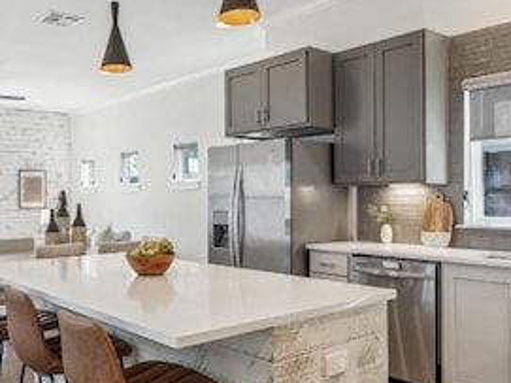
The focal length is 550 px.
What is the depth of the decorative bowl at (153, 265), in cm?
261.9
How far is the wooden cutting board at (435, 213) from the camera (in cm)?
382.4
